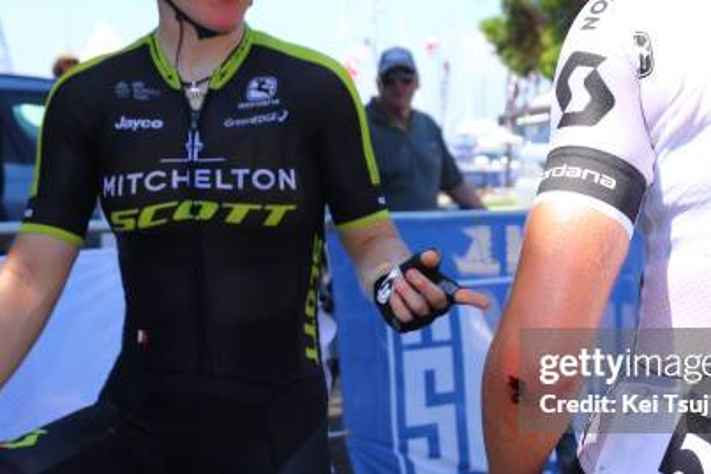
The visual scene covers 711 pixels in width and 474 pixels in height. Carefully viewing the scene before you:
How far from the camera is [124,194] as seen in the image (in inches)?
104

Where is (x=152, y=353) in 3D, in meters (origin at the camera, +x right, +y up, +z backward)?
(-0.49, -0.28, -2.65)

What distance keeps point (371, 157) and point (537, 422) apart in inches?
49.6

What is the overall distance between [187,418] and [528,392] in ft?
3.94

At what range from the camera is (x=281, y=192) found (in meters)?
2.61

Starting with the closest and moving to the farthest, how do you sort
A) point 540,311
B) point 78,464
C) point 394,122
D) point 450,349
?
1. point 540,311
2. point 78,464
3. point 450,349
4. point 394,122

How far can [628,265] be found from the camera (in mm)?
5168

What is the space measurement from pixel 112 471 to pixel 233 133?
849 mm

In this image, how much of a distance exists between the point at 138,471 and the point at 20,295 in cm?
52

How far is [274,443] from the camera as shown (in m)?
2.55

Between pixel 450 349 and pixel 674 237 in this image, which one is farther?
pixel 450 349

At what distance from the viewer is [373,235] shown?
2.69 meters

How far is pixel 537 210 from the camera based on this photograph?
5.12 feet

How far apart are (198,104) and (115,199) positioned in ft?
1.01

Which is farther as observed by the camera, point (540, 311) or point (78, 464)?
point (78, 464)

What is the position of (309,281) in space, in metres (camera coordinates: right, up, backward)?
(-0.12, -0.11, -2.73)

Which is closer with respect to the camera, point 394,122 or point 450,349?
point 450,349

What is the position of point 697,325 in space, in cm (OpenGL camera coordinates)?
(50, -13, -153)

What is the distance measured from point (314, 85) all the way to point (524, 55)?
113 ft

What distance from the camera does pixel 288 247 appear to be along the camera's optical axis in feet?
8.70

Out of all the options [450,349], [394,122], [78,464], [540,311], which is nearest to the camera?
[540,311]

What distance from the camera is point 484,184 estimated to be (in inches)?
1866

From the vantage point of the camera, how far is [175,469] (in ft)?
8.45
